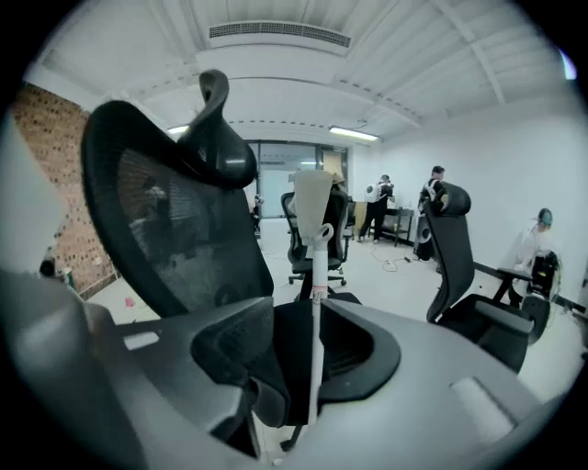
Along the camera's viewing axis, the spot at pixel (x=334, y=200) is 0.94 m out.
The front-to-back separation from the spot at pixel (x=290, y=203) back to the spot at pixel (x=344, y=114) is 1.39 m.
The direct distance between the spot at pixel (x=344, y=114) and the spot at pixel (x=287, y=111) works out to 1.26 m.
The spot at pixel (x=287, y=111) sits 2.42 m from the camera.
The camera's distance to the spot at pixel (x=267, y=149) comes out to 3.32 m.
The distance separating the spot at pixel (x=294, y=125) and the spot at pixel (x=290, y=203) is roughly 3.08 m.
